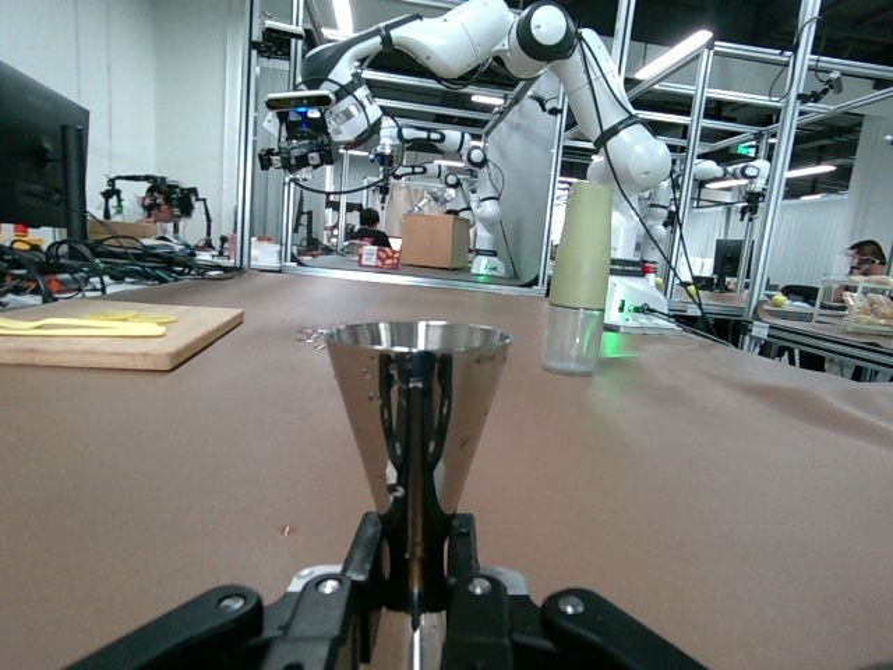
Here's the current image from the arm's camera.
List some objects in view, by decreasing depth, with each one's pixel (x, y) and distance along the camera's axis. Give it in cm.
1. black computer monitor: [43, 131]; 120.9 cm
2. wooden cutting board: [196, 328]; 63.9 cm
3. yellow plastic utensil: [141, 330]; 57.3 cm

